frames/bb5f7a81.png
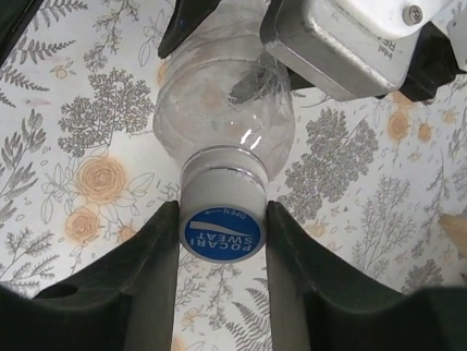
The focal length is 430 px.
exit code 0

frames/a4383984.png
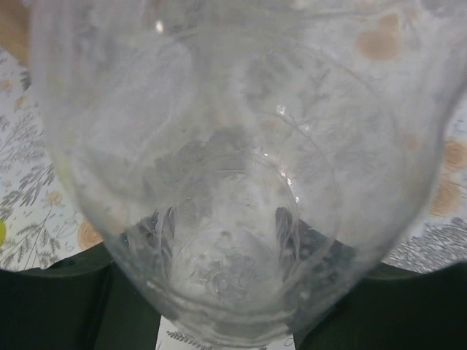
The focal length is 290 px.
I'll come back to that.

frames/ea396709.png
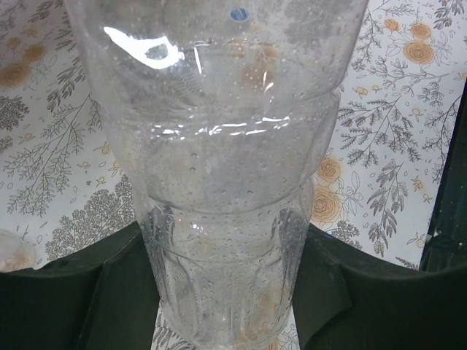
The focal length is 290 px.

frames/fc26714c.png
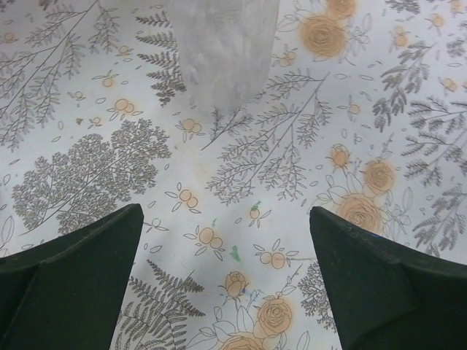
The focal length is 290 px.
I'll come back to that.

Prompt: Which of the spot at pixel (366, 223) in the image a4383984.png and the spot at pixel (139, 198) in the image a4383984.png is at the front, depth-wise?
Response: I'd say the spot at pixel (366, 223) in the image a4383984.png.

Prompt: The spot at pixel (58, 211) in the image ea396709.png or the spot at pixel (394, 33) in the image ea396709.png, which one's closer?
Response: The spot at pixel (58, 211) in the image ea396709.png is in front.

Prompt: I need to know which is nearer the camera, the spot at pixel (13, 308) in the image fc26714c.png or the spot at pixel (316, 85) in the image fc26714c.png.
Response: I'd say the spot at pixel (13, 308) in the image fc26714c.png.

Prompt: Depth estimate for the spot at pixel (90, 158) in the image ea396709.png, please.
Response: 320 mm, roughly.

